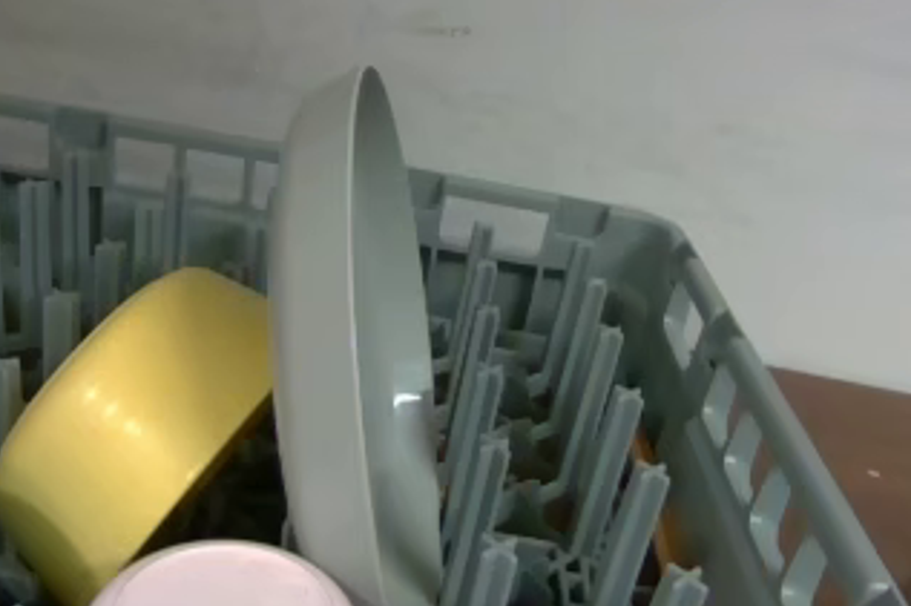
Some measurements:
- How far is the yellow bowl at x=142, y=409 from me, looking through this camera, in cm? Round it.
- Looks like 25 cm.
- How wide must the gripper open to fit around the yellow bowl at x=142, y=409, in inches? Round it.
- Roughly 2 in.
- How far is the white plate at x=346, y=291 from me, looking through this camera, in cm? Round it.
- Depth: 20 cm.
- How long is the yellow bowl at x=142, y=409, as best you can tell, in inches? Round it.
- It measures roughly 4 in.
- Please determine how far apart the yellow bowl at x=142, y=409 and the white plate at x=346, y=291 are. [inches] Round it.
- roughly 3 in
